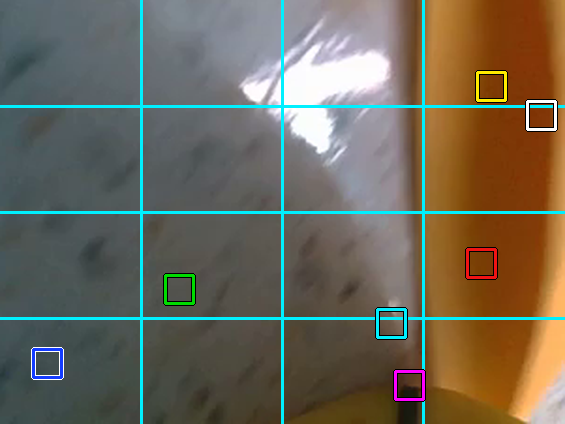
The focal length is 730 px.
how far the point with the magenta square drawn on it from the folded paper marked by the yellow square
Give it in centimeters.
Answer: 4.1 centimetres
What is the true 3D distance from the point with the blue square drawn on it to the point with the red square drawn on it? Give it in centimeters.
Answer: 4.8 centimetres
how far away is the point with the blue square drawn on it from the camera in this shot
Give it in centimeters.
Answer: 6.8 centimetres
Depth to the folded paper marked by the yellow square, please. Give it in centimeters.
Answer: 7.2 centimetres
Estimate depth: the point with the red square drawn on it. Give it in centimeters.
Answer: 8.6 centimetres
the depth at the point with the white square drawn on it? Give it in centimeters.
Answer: 7.8 centimetres
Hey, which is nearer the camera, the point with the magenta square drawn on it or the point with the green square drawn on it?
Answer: the point with the green square drawn on it
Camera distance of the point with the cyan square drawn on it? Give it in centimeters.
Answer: 8.6 centimetres
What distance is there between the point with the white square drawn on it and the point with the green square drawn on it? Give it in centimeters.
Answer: 4.3 centimetres
